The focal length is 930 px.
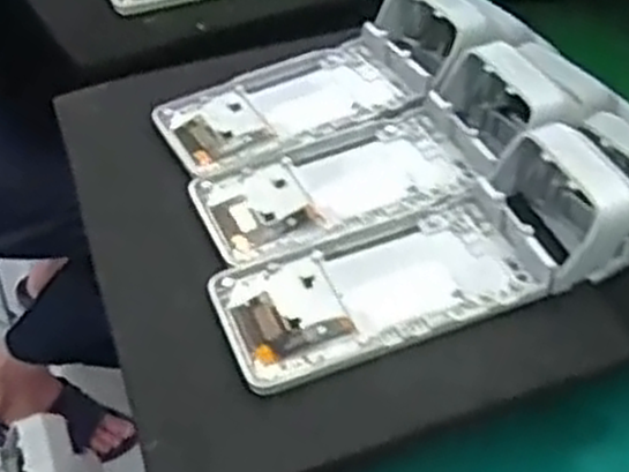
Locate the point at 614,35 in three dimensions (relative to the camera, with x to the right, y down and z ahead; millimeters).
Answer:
(290, -194, 886)

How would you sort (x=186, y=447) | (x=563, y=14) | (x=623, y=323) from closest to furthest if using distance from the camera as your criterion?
1. (x=186, y=447)
2. (x=623, y=323)
3. (x=563, y=14)

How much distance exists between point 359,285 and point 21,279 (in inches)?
45.41

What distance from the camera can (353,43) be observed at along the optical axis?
65.0 cm

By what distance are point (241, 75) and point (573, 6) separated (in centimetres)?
42.0

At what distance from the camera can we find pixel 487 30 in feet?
1.963

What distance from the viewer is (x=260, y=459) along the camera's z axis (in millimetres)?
425

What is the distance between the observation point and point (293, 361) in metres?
0.453

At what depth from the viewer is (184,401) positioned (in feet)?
1.449

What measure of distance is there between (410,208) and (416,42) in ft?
0.614

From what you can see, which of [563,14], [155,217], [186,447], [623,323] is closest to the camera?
[186,447]

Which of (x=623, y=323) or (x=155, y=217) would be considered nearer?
(x=623, y=323)

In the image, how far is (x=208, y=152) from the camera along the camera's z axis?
574mm

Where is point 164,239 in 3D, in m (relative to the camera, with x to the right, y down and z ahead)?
(-0.083, 0.002, 0.514)

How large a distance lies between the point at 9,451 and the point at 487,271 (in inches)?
19.25

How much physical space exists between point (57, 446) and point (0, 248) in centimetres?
34.2

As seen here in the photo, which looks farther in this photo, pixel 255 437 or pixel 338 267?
pixel 338 267

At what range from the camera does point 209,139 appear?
23.00 inches

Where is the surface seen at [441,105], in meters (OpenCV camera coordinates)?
(0.080, -0.082, 0.580)

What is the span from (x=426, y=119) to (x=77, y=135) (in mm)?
222

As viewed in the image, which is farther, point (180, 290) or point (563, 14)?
point (563, 14)

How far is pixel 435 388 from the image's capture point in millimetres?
452

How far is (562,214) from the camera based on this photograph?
562mm
